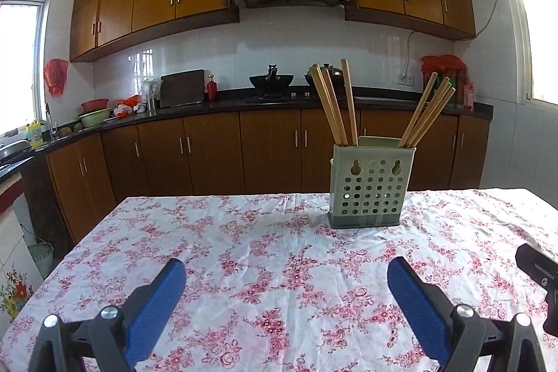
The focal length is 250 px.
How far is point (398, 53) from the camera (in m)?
1.70
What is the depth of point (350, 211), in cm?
38.6
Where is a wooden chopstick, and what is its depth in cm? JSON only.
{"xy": [433, 75], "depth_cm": 27.0}
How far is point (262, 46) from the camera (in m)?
1.71
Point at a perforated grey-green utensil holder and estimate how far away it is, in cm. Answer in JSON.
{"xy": [372, 173], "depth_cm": 35.4}
